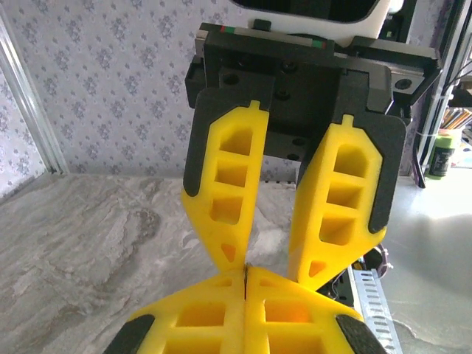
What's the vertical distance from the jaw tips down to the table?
I'd estimate 32.1 centimeters.

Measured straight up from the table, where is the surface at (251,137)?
It's 35.8 centimeters up.

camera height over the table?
It's 40.0 centimeters up.

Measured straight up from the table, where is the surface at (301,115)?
Its height is 35.4 centimeters.

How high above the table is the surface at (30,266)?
Its height is 0.0 centimeters.

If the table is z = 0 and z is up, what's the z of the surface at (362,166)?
Its height is 34.8 centimeters.

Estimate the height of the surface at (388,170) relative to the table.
It's 34.8 centimeters up.

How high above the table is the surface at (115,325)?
Its height is 0.0 centimeters.

